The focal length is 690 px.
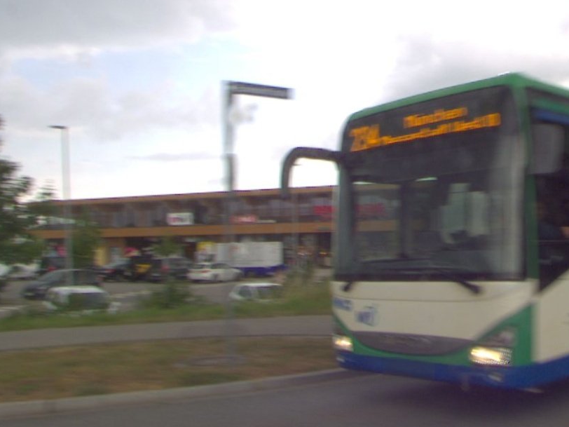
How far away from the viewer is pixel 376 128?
727 centimetres

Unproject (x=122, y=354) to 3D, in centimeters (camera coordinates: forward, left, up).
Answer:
(1067, 233, -202)

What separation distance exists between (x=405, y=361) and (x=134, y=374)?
12.7 ft

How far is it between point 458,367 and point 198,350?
570cm

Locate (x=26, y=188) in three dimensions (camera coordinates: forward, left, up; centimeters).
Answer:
(1961, 658, 57)

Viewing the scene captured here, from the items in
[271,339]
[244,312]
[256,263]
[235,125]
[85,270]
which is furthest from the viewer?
[256,263]

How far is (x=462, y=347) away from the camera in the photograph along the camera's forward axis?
19.6 ft

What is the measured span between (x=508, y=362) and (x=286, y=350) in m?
5.44

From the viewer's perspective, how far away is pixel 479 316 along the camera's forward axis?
19.2 feet

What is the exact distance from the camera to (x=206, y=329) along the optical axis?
1343 cm

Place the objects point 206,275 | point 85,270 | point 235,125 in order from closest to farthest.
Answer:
point 235,125 → point 85,270 → point 206,275

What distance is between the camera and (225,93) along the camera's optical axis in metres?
8.97

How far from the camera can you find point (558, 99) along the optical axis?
6.02 meters

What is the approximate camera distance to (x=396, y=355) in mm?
6634

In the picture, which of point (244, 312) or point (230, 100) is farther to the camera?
point (244, 312)

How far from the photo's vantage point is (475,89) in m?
6.27

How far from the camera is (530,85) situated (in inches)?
231

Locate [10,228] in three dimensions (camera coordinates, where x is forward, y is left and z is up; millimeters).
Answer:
(19013, 6793, -406)

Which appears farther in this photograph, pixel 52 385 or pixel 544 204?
pixel 52 385

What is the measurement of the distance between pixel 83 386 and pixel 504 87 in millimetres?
5455

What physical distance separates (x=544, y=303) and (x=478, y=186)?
3430mm

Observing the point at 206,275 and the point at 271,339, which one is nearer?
the point at 271,339

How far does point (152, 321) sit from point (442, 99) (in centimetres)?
1048
